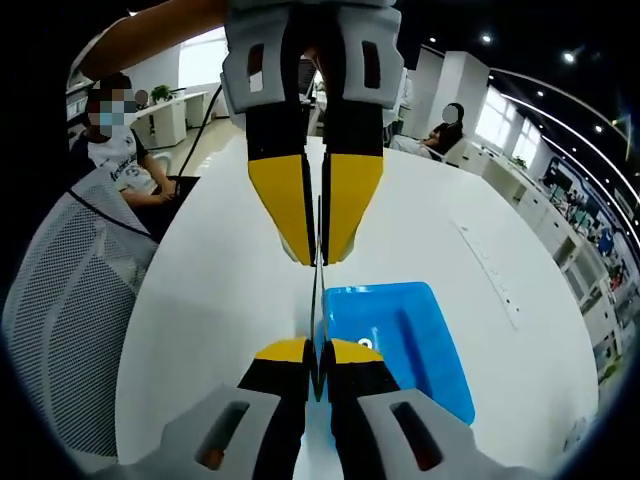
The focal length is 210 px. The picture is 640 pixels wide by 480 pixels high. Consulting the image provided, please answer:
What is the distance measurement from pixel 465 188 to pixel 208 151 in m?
2.828

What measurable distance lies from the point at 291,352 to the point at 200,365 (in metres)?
0.147

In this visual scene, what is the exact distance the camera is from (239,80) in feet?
0.209

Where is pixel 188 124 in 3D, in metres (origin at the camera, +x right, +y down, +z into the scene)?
(-2.565, -2.303, 2.983)

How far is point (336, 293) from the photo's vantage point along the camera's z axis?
19.1 centimetres

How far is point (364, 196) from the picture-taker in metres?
0.080

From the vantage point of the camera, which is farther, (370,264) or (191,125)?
(191,125)

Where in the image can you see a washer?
[364, 343]

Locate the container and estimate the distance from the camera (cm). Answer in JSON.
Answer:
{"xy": [410, 345], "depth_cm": 20.8}

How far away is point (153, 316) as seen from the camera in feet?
0.588

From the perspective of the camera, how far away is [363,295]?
0.203 metres

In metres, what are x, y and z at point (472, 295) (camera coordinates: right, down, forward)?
(0.247, 0.084, 0.277)

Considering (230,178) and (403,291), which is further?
(230,178)

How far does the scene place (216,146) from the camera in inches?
97.05

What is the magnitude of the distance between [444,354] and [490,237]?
0.426 m

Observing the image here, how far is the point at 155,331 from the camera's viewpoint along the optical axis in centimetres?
16.8

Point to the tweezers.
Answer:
(317,290)

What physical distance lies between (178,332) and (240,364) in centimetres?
7.9

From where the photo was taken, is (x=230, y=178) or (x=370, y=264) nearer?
(x=370, y=264)

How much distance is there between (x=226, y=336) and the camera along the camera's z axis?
0.622ft
